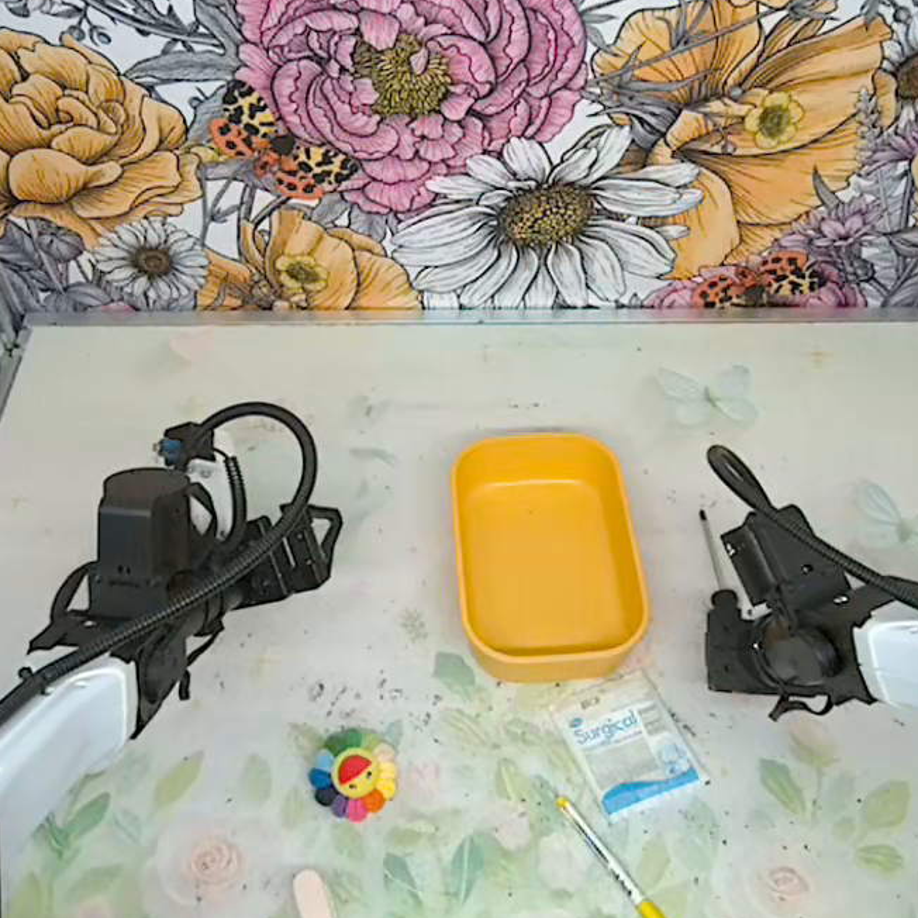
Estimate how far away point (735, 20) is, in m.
1.001
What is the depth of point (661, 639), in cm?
98.1
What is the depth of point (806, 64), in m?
1.033
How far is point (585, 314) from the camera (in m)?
1.292
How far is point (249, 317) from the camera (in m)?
1.270
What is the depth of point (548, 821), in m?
0.870
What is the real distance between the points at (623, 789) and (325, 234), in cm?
66.4
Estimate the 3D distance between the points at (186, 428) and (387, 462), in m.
0.325
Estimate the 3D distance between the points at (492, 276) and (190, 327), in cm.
35.6
